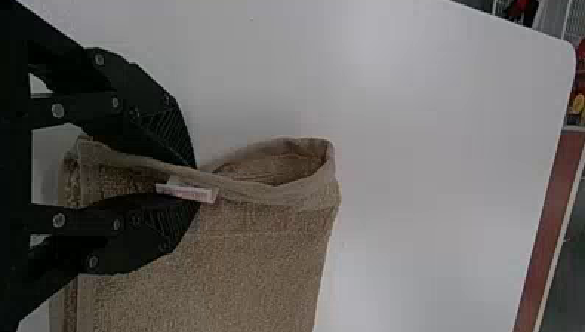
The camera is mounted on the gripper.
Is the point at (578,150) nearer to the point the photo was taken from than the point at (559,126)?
No
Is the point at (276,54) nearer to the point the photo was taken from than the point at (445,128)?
Yes
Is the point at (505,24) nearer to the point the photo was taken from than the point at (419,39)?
No
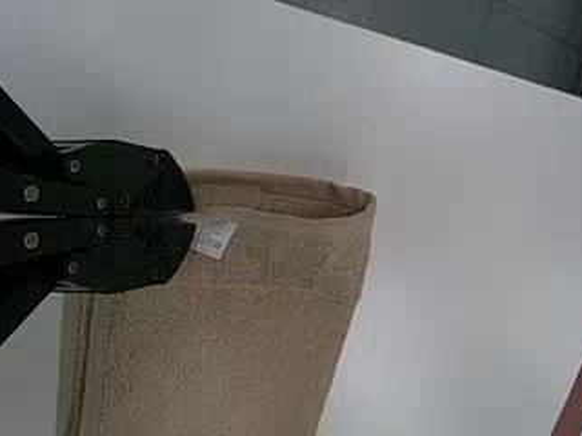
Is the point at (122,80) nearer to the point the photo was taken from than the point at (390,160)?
Yes
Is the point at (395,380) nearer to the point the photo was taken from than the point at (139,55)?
No
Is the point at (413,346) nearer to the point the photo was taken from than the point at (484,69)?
No
